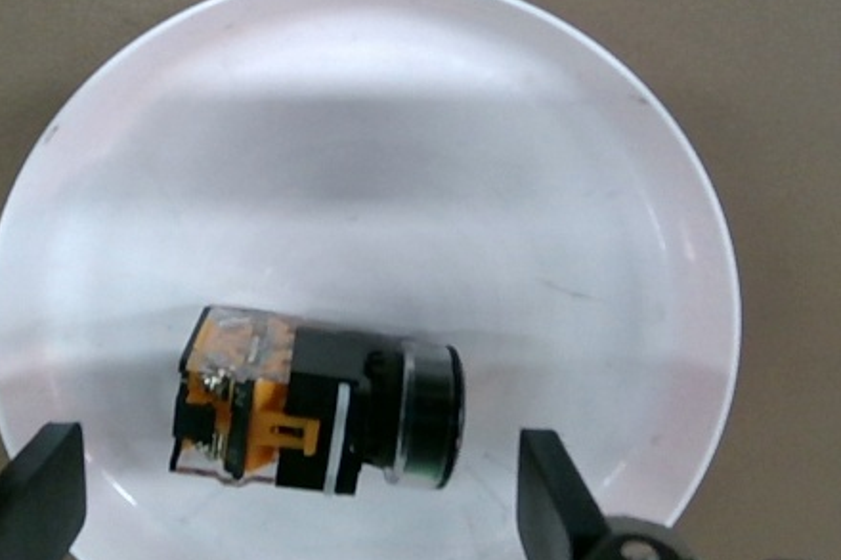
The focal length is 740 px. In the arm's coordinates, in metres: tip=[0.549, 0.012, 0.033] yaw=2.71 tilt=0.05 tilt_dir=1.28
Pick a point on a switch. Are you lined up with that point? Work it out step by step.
Switch: at (312, 423)
Going straight down, the gripper lands at: (308, 439)
Gap right in the image ≈ 0.001 m
Gap up in the image ≈ 0.004 m
Image right, in the arm's axes = (cos(yaw), sin(yaw)) = (cos(2.71), sin(2.71)) = (-0.908, 0.418)
Image up, in the arm's axes = (-sin(yaw), cos(yaw)) = (-0.418, -0.908)
Move = gap right * image right + gap up * image up = 0.001 * (-0.908, 0.418) + 0.004 * (-0.418, -0.908) = (-0.003, -0.003) m
Goal = tip + move = (0.549, 0.012) + (-0.003, -0.003) = (0.546, 0.009) m
Distance to move = sqrt((-0.003)^2 + (-0.003)^2) = 0.004 m
Lined up (within 0.02 m)? 0.004 < 0.02, so yes
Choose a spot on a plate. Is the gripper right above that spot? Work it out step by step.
Plate: at (369, 119)
Going straight down, the gripper lands at: (308, 439)
Gap right in the image ≈ 0.016 m
Gap up in the image ≈ 0.069 m
Image right, in the arm's axes = (cos(yaw), sin(yaw)) = (cos(2.71), sin(2.71)) = (-0.908, 0.418)
Image up, in the arm's axes = (-sin(yaw), cos(yaw)) = (-0.418, -0.908)
Move = gap right * image right + gap up * image up = 0.016 * (-0.908, 0.418) + 0.069 * (-0.418, -0.908) = (-0.043, -0.056) m
Goal = tip + move = (0.549, 0.012) + (-0.043, -0.056) = (0.506, -0.044) m
Distance to move = sqrt((-0.043)^2 + (-0.056)^2) = 0.071 m
Lined up (within 0.02 m)? 0.071 >= 0.02, so no
